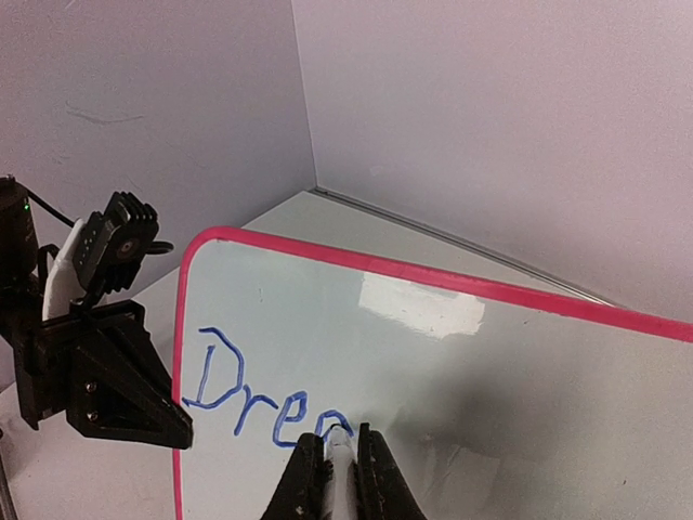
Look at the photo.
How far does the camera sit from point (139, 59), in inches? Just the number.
16.9
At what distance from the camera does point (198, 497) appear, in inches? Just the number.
6.8
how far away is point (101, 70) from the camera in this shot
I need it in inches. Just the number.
15.6
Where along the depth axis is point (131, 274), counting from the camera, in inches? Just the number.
7.5
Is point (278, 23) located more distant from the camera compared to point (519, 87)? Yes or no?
yes
